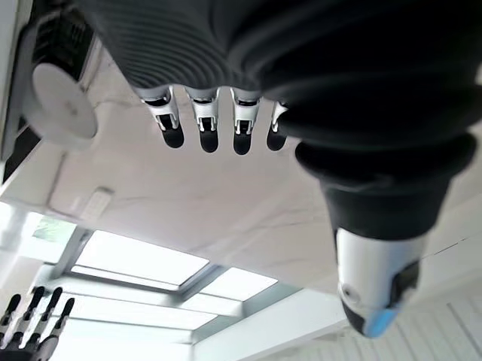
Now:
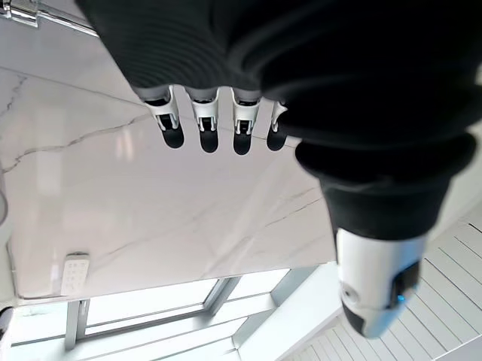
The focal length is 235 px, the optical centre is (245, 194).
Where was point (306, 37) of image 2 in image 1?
on the gripper
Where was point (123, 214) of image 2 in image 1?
[151, 173]
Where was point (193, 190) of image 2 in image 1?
[211, 175]
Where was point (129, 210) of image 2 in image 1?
[157, 171]
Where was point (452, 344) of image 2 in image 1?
out of view
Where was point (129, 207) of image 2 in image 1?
[159, 169]
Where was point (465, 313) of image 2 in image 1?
out of view
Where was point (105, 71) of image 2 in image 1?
hidden
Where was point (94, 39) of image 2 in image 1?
hidden
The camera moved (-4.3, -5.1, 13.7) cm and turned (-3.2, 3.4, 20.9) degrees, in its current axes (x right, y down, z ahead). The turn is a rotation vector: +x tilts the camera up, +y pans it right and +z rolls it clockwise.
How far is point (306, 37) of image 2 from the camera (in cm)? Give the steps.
In image 1: it moves with the camera, so can't triangulate
Depth ≈ 5.2 cm
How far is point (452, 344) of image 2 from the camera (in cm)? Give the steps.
In image 1: out of view, so can't triangulate
Depth ≈ 148.3 cm
